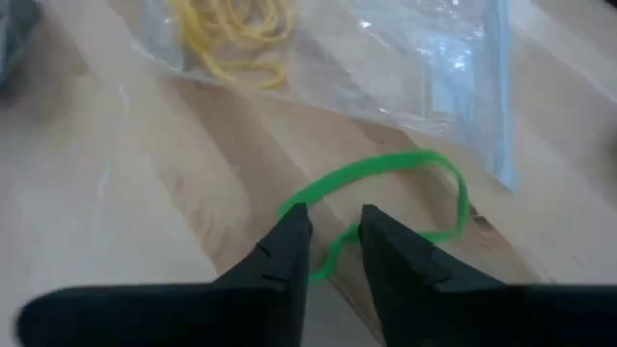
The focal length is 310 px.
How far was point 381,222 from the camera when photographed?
9.1cm

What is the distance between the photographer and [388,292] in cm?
8.1

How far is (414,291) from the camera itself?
67 millimetres

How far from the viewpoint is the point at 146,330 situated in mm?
36

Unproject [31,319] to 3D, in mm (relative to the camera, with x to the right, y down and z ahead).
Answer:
(-31, 17, 35)

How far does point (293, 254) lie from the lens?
0.071 meters

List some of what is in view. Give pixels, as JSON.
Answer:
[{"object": "green rubber band", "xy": [386, 193]}]

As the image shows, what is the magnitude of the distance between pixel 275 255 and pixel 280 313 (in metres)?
0.017

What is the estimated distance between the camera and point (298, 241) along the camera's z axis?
7.8 cm

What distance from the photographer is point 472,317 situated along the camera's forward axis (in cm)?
4.9

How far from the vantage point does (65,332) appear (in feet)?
0.117

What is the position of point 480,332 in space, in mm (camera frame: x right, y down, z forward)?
(26, 24, 47)

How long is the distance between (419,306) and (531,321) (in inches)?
1.15

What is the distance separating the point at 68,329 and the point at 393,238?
0.067m
